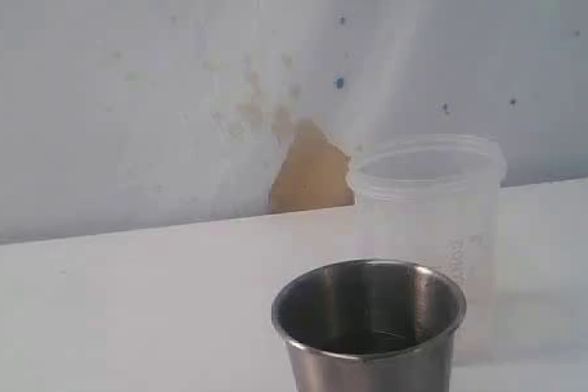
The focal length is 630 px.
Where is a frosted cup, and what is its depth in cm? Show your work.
Location: (432, 234)
Opposite edges: (356, 226), (494, 241)
Span in pixels = sqrt((494 - 356)**2 + (241 - 226)**2) = 139 px
Actual span ~ 9.3 cm
Distance from the camera = focal length * actual span / span in pixels = 630 * 9.3 / 139 = 42.2 cm
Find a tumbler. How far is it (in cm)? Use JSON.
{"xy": [372, 381], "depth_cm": 26.9}
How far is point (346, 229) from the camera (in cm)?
68.4
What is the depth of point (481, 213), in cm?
41.1
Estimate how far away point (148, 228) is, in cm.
78.5
